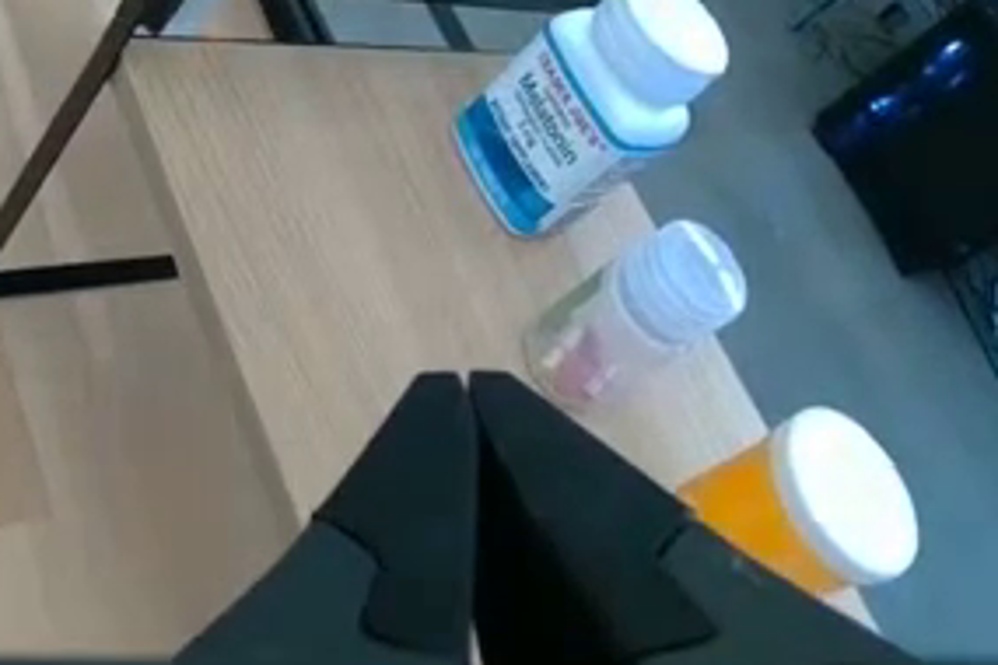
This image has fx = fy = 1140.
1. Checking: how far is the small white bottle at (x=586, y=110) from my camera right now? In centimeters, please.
Around 34.4 cm
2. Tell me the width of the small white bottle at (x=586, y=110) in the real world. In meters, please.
Around 0.051 m
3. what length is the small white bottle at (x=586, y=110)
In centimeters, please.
Around 9.0 cm
